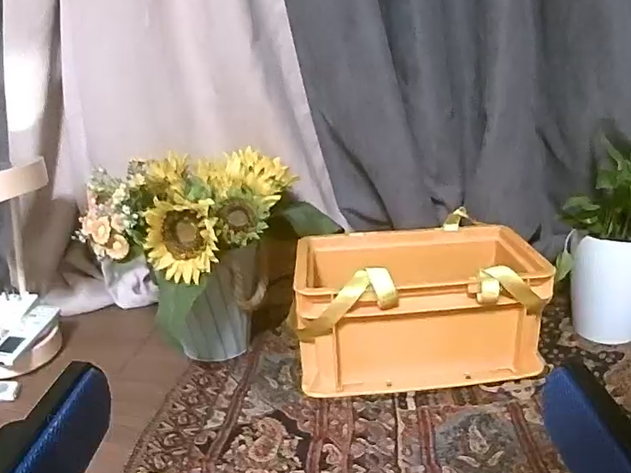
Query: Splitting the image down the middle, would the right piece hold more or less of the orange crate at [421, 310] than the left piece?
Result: More
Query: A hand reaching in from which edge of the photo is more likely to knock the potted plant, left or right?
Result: Right
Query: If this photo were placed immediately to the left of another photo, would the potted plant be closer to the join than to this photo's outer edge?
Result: Yes
